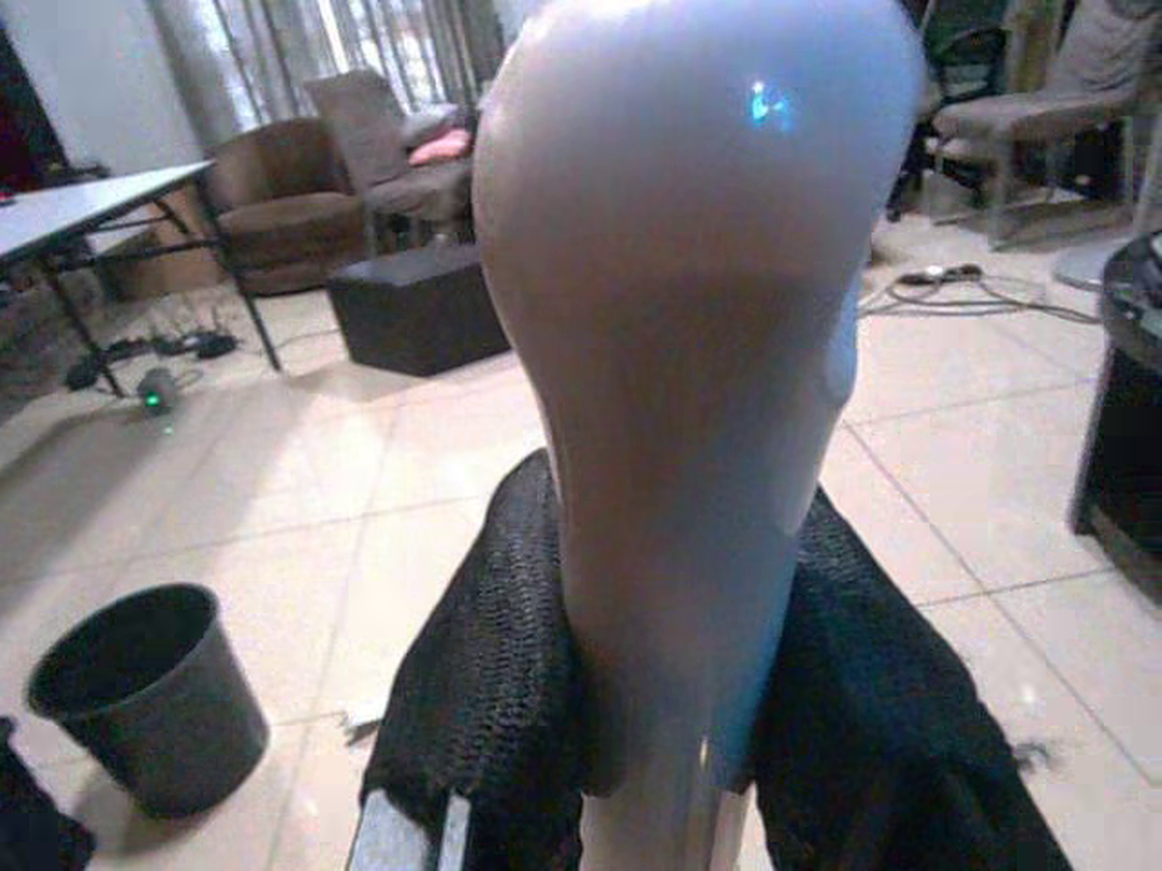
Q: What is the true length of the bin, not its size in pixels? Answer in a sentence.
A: The overall length of the bin works out to 30.5 cm.
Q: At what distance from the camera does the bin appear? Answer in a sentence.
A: From the viewpoint of this photo, the bin is 87.0 cm away.
